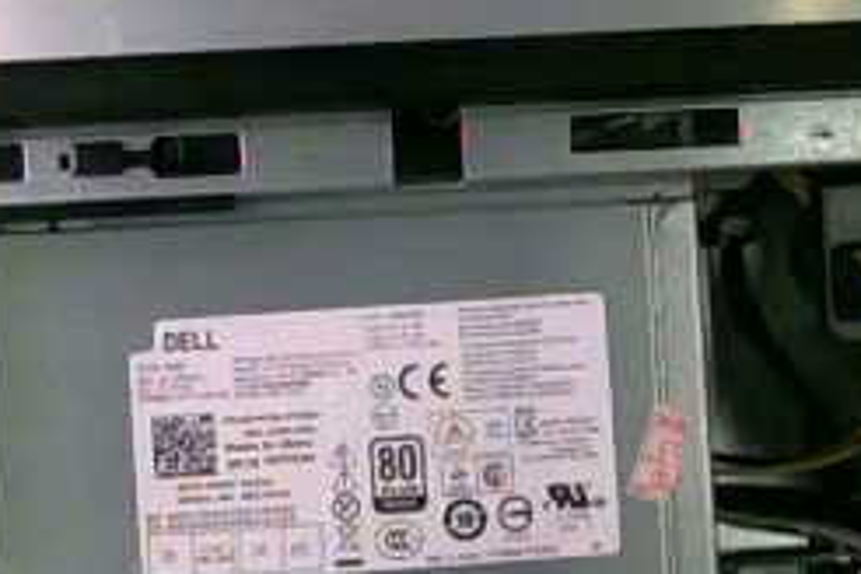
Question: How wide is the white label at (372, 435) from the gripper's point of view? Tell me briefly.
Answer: About 4.2 centimeters across.

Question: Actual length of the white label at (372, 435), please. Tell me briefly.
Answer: About 7.7 centimeters, I think.

